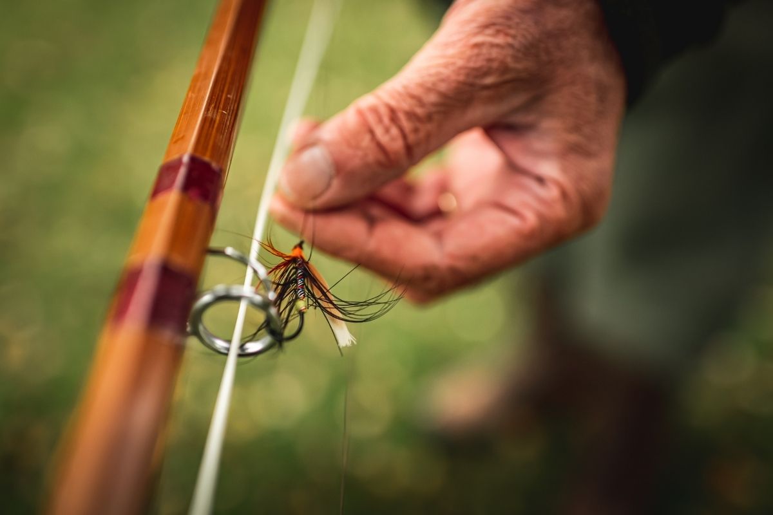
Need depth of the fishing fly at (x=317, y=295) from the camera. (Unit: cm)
15.3 cm

